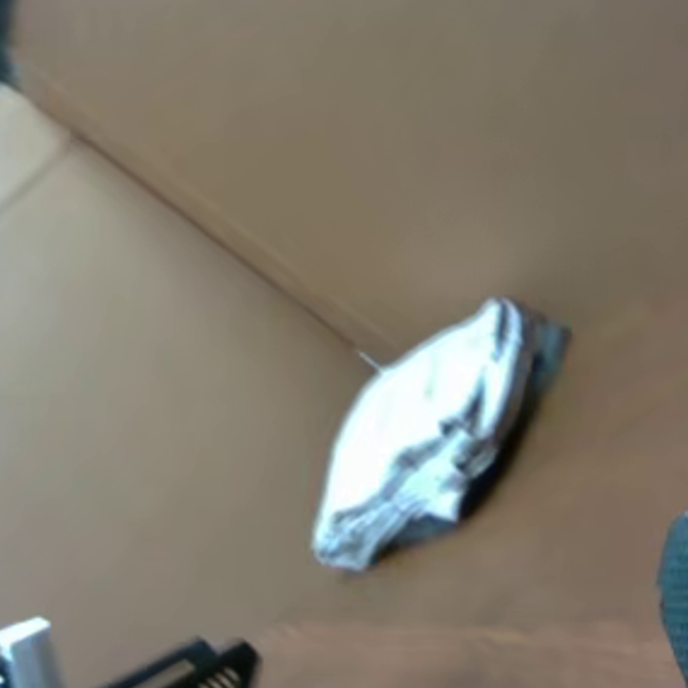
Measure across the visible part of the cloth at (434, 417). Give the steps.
Actual size ≈ 34.6 cm
Edges: (341, 568), (508, 299)
Size in the image = √((508 − 341)² + (568 − 299)²) = 317 px
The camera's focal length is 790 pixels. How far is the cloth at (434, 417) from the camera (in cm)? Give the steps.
Distance = focal length × actual size ÷ size in the image = 790 × 34.6 ÷ 317 = 86.2 cm
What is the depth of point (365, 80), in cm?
77.8
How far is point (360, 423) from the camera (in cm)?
94.6
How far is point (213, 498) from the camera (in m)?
1.072
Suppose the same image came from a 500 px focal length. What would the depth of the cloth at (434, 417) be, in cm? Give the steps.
Distance = focal length × actual size ÷ size in the image = 500 × 34.6 ÷ 317 = 54.6 cm
